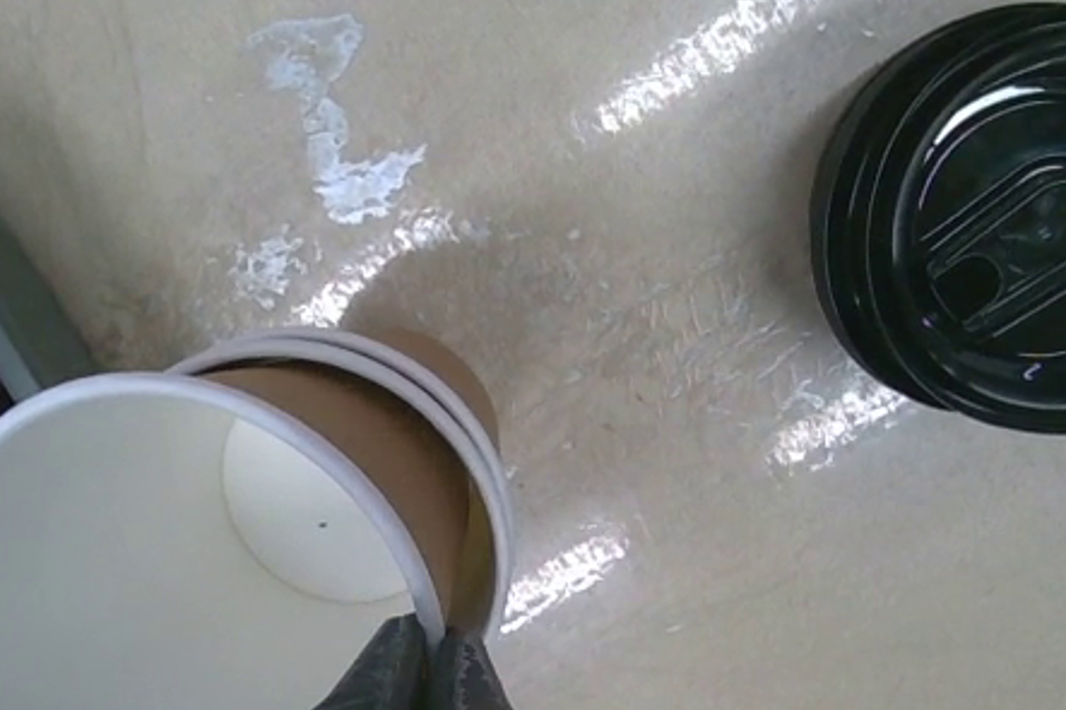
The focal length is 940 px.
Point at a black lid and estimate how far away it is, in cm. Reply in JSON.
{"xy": [1028, 220], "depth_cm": 21.4}
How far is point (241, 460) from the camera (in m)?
0.21
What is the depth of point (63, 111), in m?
0.27
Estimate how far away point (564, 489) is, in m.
0.29
